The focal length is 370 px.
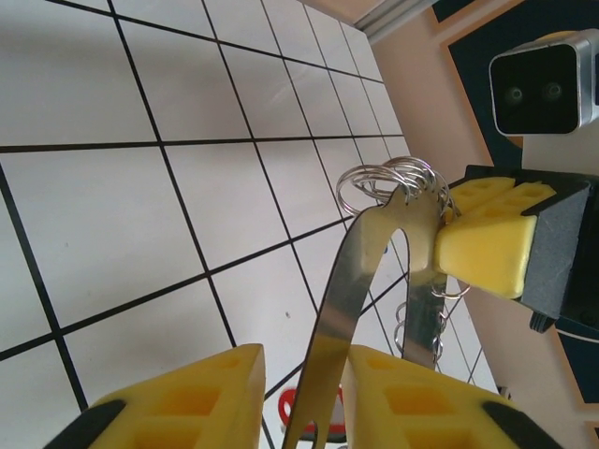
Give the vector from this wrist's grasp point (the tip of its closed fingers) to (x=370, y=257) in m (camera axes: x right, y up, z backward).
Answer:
(0.018, 0.026, -0.004)

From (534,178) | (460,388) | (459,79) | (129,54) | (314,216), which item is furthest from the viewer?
(459,79)

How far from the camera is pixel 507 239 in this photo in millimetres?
140

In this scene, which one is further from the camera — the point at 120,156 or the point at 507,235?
the point at 120,156

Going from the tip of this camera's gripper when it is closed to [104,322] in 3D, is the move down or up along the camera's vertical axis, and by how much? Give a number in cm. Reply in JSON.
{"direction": "down", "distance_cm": 1.9}

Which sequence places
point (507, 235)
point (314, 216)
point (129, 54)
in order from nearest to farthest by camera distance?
point (507, 235)
point (129, 54)
point (314, 216)

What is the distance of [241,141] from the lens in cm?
33.2

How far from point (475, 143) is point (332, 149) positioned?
0.34 m

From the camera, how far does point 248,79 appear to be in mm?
365

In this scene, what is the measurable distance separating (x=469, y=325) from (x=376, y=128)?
14.66 inches

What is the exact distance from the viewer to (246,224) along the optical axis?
1.011 feet

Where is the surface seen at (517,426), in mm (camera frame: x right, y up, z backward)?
(35, -31, -58)

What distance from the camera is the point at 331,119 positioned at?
1.547 ft

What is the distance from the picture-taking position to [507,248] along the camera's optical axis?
14.0cm

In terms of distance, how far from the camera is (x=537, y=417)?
2.204 ft

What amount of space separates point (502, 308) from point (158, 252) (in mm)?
645

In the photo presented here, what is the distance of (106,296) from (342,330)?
17.1 cm

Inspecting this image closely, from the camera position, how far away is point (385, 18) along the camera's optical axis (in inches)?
26.41

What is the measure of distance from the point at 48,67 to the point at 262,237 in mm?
187

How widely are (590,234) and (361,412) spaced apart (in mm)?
151

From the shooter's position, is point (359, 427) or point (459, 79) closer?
point (359, 427)

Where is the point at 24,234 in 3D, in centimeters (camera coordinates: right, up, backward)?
(-14.0, -0.4, -18.8)

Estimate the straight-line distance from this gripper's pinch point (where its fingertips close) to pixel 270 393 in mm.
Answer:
206

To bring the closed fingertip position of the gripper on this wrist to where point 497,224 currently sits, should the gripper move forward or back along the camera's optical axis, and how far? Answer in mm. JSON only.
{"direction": "forward", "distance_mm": 47}

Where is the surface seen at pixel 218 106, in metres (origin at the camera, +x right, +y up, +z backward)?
(-0.069, 0.105, -0.322)

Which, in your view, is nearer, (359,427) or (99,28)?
(359,427)

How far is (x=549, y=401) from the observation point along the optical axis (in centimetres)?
65.6
